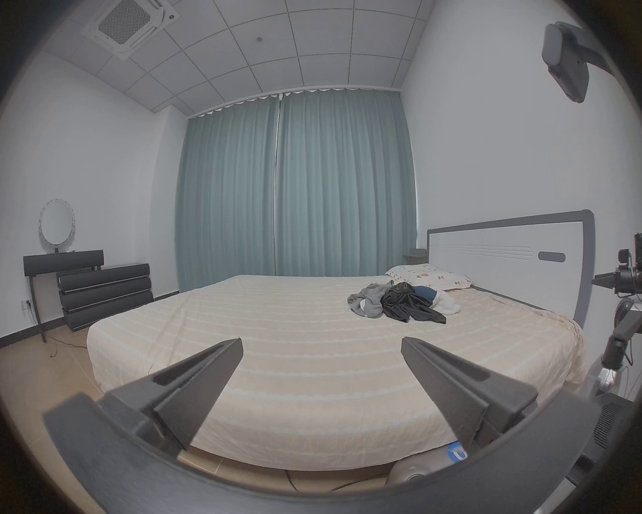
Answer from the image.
closest to cam between the spot at x=314, y=215 and the spot at x=274, y=296?
spot at x=274, y=296
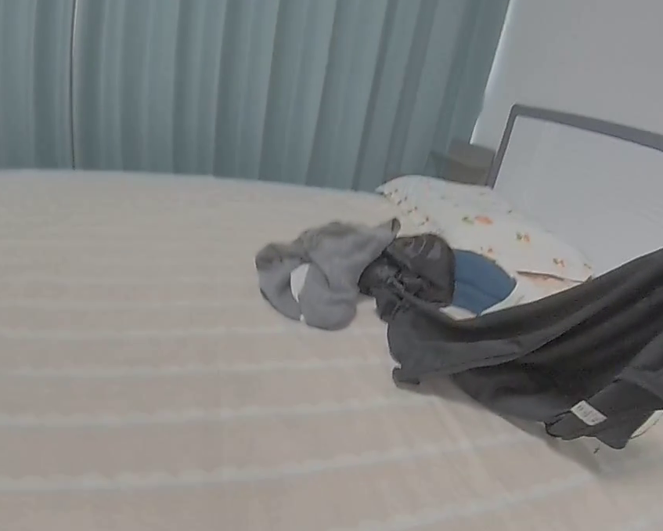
closest to cam between the spot at x=5, y=241 and the spot at x=571, y=341?
spot at x=571, y=341
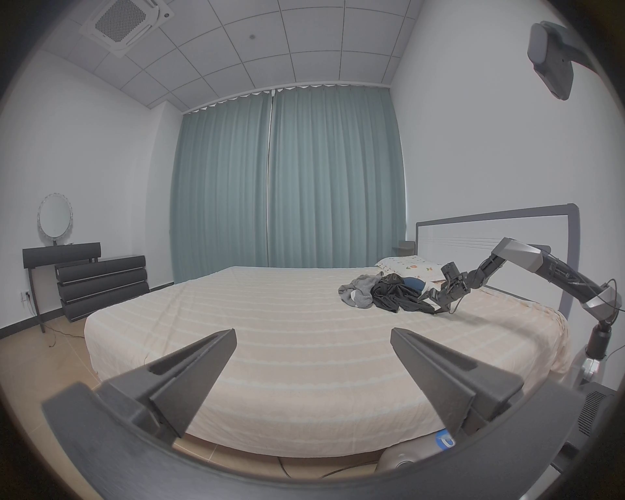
closest to cam between the spot at x=376, y=145 and the spot at x=389, y=268?
spot at x=389, y=268
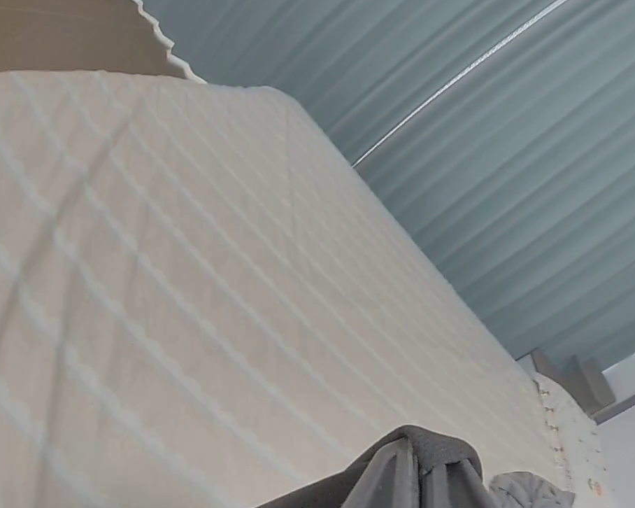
closest to cam between the spot at x=484, y=211 and the spot at x=342, y=322?
spot at x=342, y=322
